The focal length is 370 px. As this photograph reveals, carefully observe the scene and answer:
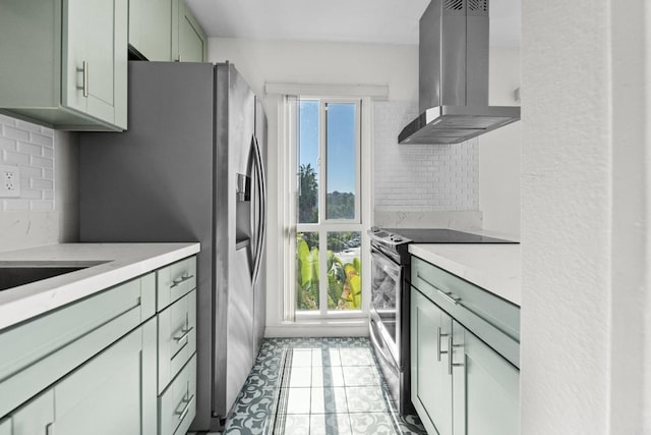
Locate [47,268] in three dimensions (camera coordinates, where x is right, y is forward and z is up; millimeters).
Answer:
(-929, 1229, -170)

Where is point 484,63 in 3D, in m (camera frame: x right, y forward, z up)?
(0.99, 2.29, 0.95)

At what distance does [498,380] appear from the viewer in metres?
1.02

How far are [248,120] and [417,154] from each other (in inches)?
62.1

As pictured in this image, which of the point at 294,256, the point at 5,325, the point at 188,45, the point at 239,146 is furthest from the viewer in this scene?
the point at 294,256

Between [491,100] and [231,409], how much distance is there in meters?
3.09

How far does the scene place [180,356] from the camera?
160 centimetres

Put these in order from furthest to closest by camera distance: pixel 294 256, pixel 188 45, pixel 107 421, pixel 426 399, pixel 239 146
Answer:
pixel 294 256 → pixel 188 45 → pixel 239 146 → pixel 426 399 → pixel 107 421

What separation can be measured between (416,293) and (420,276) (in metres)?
0.12

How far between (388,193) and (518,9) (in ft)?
5.29

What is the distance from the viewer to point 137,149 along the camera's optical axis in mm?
1809

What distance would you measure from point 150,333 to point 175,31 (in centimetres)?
198

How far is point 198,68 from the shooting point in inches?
70.9

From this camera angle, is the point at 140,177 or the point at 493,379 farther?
the point at 140,177

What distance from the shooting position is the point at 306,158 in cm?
319

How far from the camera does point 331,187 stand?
3.20 m

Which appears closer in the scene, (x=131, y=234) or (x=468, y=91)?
(x=131, y=234)

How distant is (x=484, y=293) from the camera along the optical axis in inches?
43.3

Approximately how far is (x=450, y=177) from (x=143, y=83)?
2.42 meters

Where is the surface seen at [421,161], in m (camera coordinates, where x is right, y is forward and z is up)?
(0.83, 3.16, 0.48)

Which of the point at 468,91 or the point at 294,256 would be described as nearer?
the point at 468,91

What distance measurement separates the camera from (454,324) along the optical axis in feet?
4.40

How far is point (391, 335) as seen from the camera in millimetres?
2164
